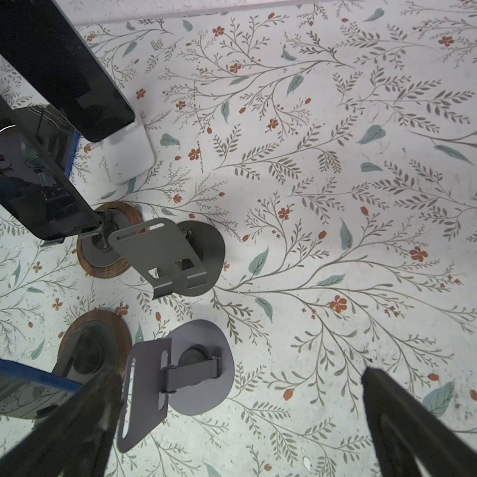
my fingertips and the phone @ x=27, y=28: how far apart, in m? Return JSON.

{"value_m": 0.334}

